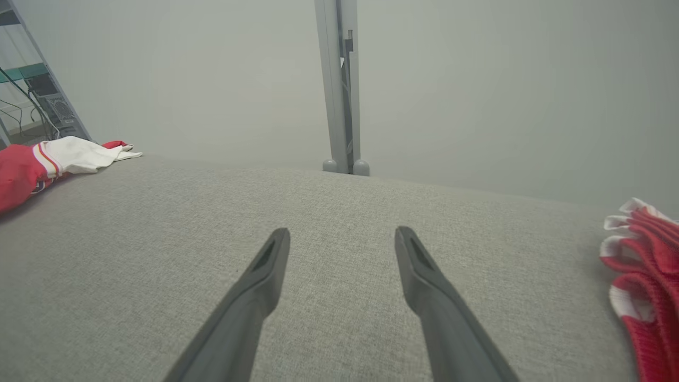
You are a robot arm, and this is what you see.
camera-to-point [188, 85] distance - 65.8 centimeters.
d(point [340, 141], point [188, 85]) - 41.5 centimeters.
measured depth of point [109, 131] - 88.3 centimeters.
point [299, 166] camera depth - 68.5 centimeters.
